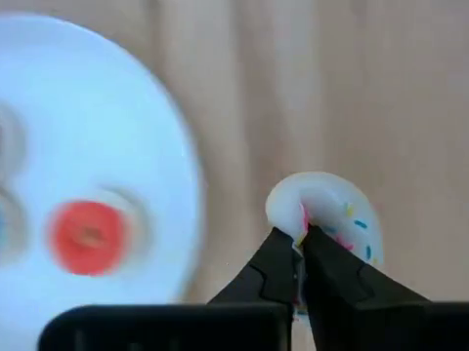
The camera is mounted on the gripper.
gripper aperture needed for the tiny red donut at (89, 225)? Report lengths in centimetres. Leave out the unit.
4.3

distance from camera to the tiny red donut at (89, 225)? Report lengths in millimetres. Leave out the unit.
170

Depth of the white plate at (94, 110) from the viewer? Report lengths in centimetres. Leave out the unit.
17.8

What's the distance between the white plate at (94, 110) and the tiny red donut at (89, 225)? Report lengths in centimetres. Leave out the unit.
6.5

